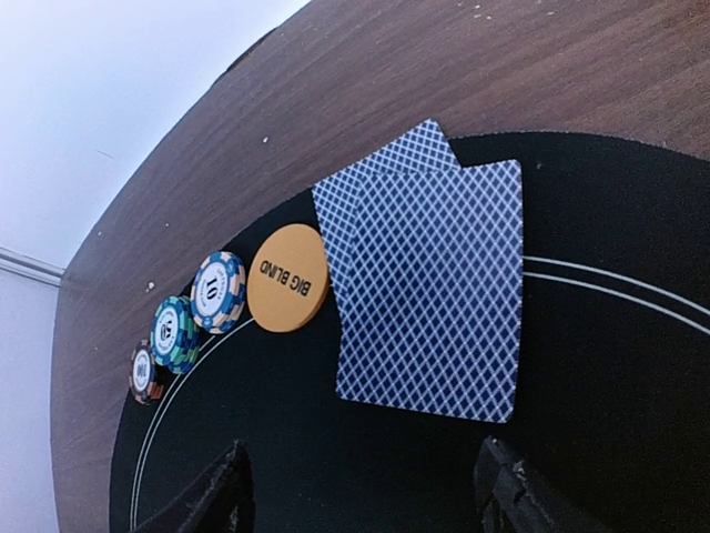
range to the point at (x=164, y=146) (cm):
32.6
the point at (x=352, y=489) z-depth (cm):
11.8
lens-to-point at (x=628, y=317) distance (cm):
8.7
